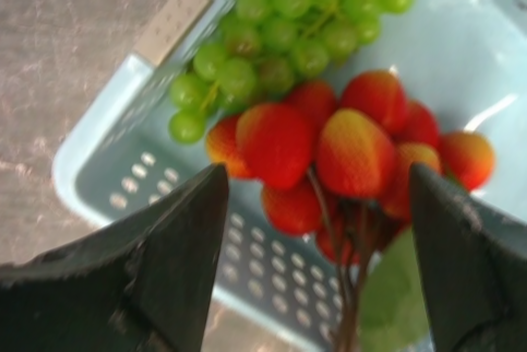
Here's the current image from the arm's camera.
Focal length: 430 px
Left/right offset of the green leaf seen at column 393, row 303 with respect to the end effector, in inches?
right by 1.2 in

